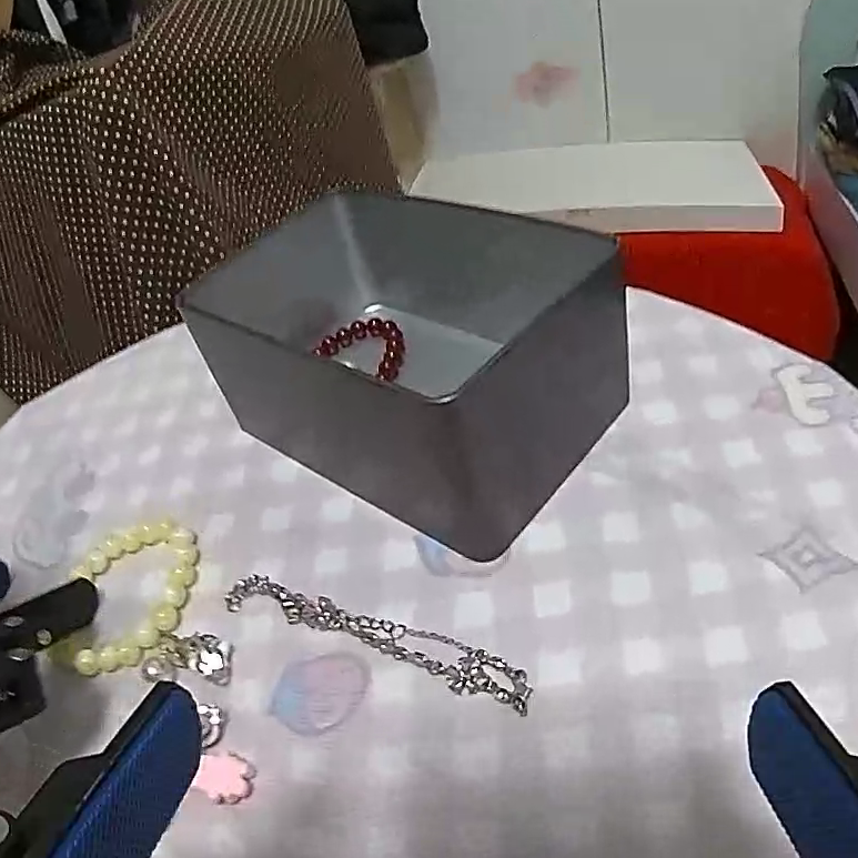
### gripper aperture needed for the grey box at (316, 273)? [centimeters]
Around 11.3 centimeters across.

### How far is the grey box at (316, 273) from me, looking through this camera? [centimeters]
Estimated at 28.8 centimeters.

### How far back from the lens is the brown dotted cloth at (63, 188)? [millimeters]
The brown dotted cloth at (63, 188) sits about 555 millimeters away.

